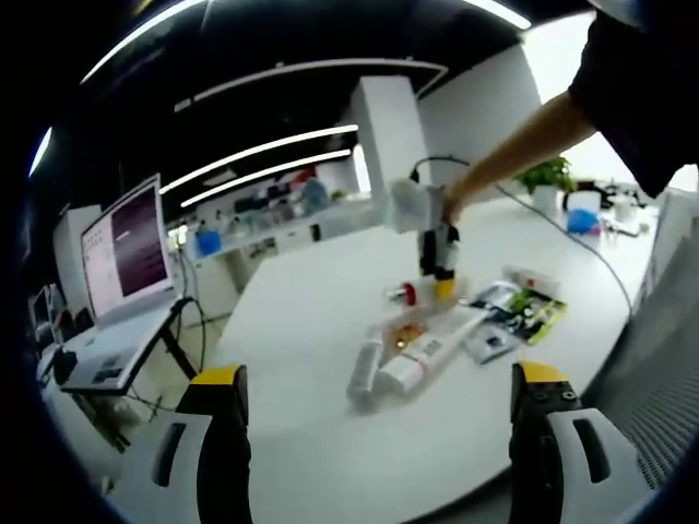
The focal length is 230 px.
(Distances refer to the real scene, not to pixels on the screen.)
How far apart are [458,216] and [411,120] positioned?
283.9 centimetres

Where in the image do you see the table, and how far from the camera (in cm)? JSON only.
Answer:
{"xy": [306, 295], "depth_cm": 55.6}

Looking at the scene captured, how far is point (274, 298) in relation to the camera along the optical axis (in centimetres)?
58.2

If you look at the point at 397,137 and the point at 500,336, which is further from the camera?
the point at 397,137

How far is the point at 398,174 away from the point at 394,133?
0.526 meters

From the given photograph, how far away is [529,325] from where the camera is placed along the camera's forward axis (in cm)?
26.6

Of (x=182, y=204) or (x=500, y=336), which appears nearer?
(x=500, y=336)

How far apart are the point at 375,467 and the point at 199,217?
622.6cm

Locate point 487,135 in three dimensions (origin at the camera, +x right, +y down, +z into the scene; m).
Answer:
(1.379, -1.593, 2.194)

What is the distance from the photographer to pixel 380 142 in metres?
2.490

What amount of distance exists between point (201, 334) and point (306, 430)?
2609 mm

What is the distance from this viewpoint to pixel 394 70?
7.319 ft

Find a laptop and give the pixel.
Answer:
(120, 268)

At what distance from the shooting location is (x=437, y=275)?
337 mm

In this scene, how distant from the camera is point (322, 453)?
0.559 ft

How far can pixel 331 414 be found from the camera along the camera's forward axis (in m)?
0.220

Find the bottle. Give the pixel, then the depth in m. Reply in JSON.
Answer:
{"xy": [407, 293], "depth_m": 0.368}

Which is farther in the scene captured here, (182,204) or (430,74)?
(182,204)

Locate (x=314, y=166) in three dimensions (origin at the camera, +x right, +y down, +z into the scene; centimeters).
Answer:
(-136.6, -240.5, 494.6)

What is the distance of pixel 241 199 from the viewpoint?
4.593 metres

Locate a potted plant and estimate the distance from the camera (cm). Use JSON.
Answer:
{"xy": [546, 180], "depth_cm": 74.7}
